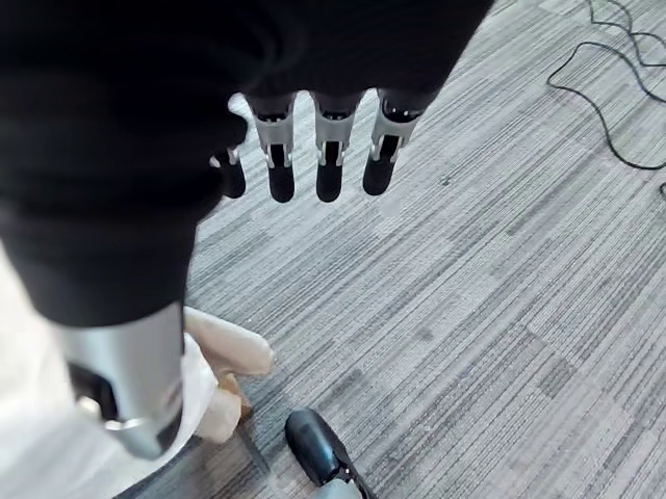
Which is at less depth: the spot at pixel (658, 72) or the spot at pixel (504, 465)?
The spot at pixel (504, 465)

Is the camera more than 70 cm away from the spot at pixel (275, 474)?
Nope

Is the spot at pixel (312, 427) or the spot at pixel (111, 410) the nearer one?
The spot at pixel (111, 410)

